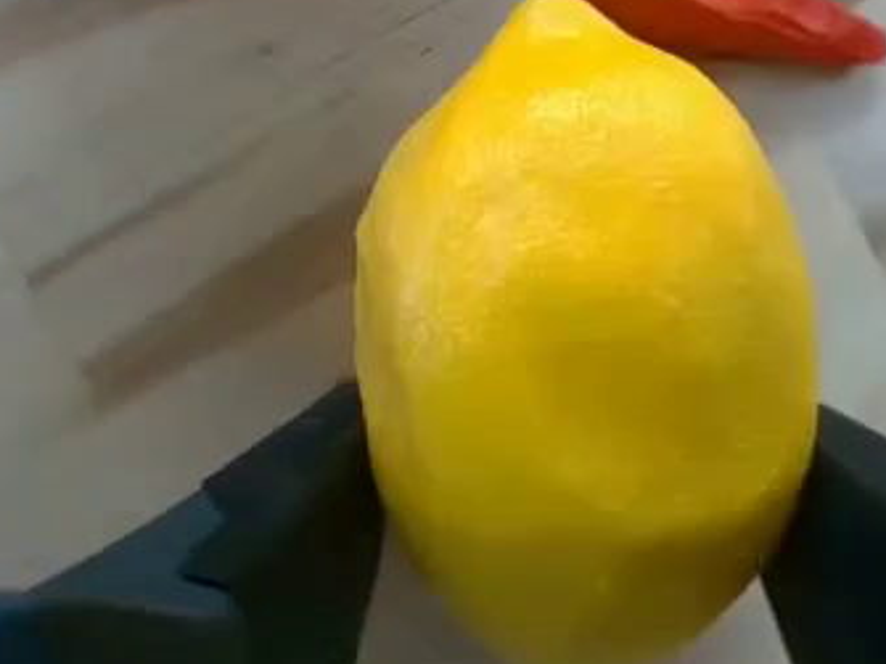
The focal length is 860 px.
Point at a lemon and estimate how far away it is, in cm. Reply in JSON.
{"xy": [583, 332], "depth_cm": 7.5}
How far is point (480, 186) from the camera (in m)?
0.079
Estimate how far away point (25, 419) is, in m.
0.098
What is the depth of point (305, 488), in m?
0.074
